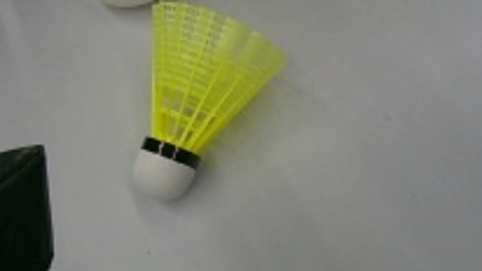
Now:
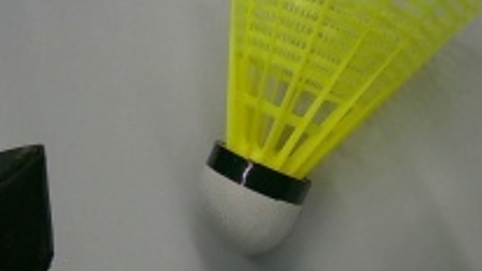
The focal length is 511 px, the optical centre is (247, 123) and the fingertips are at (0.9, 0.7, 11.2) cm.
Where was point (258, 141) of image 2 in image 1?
[168, 131]
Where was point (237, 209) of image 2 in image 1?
[158, 168]
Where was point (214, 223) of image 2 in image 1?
[145, 180]
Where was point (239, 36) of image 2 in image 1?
[156, 76]
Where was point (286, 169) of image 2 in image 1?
[185, 146]
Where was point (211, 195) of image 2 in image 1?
[143, 163]
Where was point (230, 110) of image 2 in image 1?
[152, 117]
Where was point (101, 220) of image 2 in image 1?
[73, 195]
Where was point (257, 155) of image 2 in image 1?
[168, 139]
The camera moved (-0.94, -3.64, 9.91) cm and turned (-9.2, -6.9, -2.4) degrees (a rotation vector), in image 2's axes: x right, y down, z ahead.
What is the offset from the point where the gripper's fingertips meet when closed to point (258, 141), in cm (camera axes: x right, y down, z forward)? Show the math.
Same point in image 1: (168, 131)
Lens distortion: small
Corrected for the turn = (168, 131) rotated by (9.2, 6.9, 2.4) degrees = (231, 47)
Parallax in y = 47 - 141 = -94 px
Pixels from centre = 47 - 123 = -76 px
Depth = (focal length × move down - pixels from centre × move ahead) / parallax = (511 × (-3.64) - (-76) × 9.91) / (-94) = (-1860.04 - (-753.16)) / (-94) = -1106.88 / (-94) = 11.8 cm
Right of the camera = (x - centre x) × depth / focal length = (258 - 247) × 11.8 / 511 = 0.3 cm
Down from the camera = (y - centre y) × depth / focal length = (141 - 123) × 11.8 / 511 = 0.4 cm
Offset = (right, down, depth) - fingertips = (0.3, 0.4, 11.8) - (0.9, 0.7, 11.2) = (-0.6, -0.3, 0.6) cm
Between the fingers? maybe
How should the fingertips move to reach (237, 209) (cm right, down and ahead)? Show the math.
Same point in image 1: (158, 168)
Lens distortion: small
Corrected for the turn = (158, 168) rotated by (9.2, 6.9, 2.4) degrees = (220, 83)
Parallax in y = 83 - 209 = -126 px
Pixels from centre = 83 - 123 = -40 px
Depth = (focal length × move down - pixels from centre × move ahead) / parallax = (511 × (-3.64) - (-40) × 9.91) / (-126) = (-1860.04 - (-396.4)) / (-126) = -1463.64 / (-126) = 11.6 cm
Right of the camera = (x - centre x) × depth / focal length = (237 - 247) × 11.6 / 511 = -0.2 cm
Down from the camera = (y - centre y) × depth / focal length = (209 - 123) × 11.6 / 511 = 2.0 cm
Offset = (right, down, depth) - fingertips = (-0.2, 2.0, 11.6) - (0.9, 0.7, 11.2) = (-1.1, 1.3, 0.4) cm
Between the fingers? maybe
